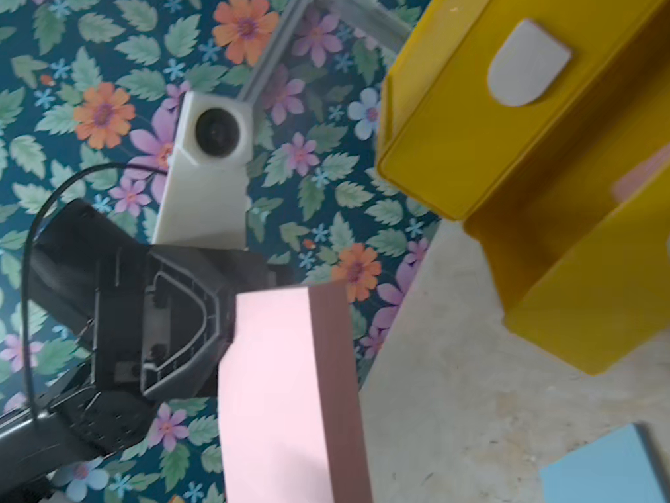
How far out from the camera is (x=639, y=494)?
0.900 feet

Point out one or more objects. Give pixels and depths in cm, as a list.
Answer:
- bottom drawer (591, 290): 23.2 cm

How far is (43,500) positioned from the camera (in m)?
0.386

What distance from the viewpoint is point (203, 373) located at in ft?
0.521

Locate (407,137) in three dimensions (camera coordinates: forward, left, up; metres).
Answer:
(0.300, -0.044, 0.066)

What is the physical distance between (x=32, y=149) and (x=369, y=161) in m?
0.567

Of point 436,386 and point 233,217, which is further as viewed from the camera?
point 436,386

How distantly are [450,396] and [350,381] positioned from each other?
1.431 feet

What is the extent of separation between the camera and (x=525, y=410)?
39.6cm

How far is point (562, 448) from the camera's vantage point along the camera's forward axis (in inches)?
13.66

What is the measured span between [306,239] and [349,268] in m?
0.092

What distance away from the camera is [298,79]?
80.5cm

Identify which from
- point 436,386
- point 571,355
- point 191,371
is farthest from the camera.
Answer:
point 436,386

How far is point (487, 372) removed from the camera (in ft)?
1.525

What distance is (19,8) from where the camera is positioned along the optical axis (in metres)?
0.675

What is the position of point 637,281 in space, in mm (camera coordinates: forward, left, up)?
(227, -140, -15)

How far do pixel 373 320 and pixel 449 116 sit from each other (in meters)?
0.568
